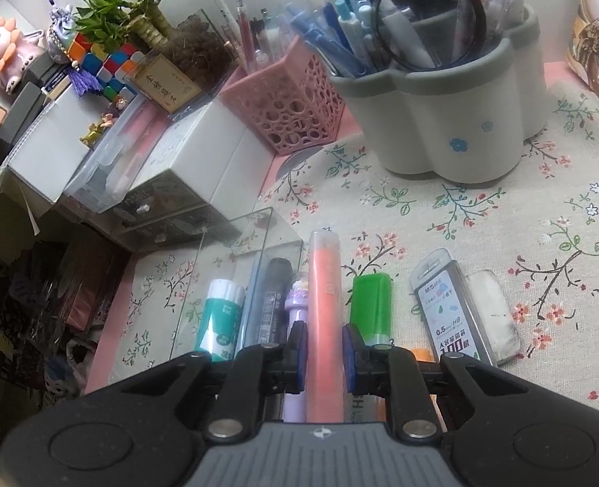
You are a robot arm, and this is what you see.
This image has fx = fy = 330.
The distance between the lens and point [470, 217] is 19.0 cm.
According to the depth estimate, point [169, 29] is 24.9 cm from the camera.
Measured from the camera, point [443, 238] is 19.4 cm away.
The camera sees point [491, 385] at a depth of 6.9 cm.
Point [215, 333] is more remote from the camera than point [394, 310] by 3.2 cm.
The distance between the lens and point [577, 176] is 15.6 cm.
